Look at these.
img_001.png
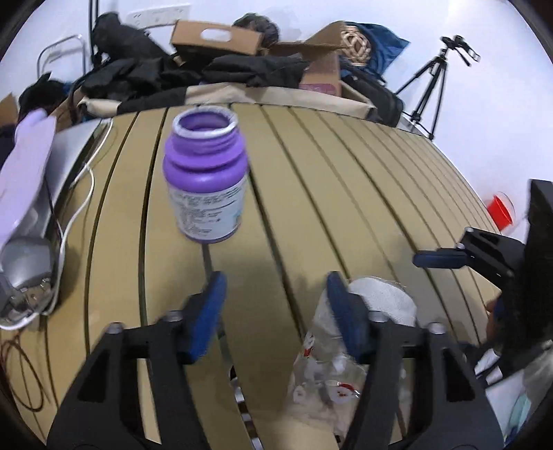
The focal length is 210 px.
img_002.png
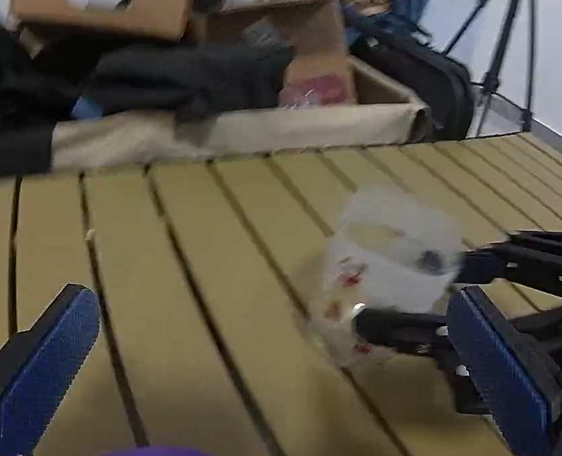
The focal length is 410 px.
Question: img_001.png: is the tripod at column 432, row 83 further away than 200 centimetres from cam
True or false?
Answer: false

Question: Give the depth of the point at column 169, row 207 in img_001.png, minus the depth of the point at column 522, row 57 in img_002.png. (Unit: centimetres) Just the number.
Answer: -158.3

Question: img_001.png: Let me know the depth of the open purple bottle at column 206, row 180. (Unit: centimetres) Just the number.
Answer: 12.6

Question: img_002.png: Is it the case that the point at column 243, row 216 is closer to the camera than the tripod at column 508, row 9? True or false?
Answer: true

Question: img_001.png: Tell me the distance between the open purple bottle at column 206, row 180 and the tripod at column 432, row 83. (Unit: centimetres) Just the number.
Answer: 121.1

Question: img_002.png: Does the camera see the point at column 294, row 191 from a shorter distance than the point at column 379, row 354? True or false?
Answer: false

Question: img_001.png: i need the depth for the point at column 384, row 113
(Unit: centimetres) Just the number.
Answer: 46.3

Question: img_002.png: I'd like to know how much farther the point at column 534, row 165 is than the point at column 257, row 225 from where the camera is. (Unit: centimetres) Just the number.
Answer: 19.1

